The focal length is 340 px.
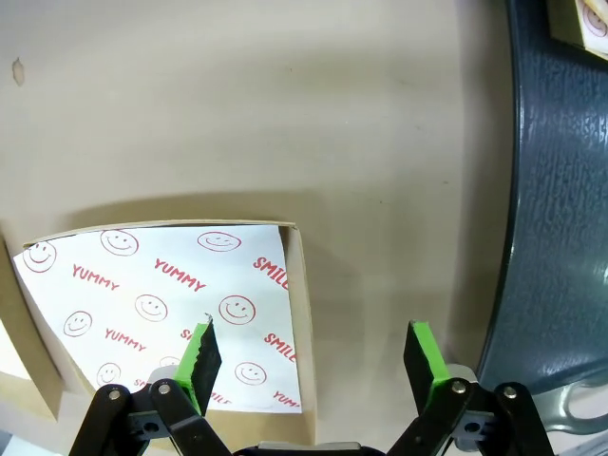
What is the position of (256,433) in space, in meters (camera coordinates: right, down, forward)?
(-0.030, 0.122, 0.188)

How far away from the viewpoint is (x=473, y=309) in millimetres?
160

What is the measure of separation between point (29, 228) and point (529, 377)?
0.315 metres

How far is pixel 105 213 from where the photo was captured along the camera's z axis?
14.8cm

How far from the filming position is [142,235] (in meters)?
0.132

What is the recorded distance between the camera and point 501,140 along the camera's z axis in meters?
0.129

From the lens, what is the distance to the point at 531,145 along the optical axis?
4.84 inches

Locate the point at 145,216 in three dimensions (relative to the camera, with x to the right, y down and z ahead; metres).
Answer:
(-0.074, -0.009, 0.148)

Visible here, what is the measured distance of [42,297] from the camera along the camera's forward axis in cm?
12.8

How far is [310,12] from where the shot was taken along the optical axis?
0.373 ft

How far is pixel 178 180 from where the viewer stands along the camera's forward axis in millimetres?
141

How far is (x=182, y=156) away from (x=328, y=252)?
0.075m

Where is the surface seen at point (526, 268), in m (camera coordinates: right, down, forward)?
(0.109, 0.016, 0.144)

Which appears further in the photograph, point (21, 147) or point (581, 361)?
point (581, 361)

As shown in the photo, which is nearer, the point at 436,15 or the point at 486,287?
the point at 436,15

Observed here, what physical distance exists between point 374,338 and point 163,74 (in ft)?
0.519

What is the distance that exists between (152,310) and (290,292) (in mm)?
74

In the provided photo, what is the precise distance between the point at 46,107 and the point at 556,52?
0.786ft

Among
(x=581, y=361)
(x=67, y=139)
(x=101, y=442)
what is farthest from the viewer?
(x=581, y=361)

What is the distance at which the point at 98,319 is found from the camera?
0.153 metres

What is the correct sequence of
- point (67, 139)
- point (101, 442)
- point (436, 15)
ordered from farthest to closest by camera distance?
point (67, 139) → point (436, 15) → point (101, 442)

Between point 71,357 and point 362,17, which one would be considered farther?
point 71,357

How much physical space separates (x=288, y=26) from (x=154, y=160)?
0.260 feet
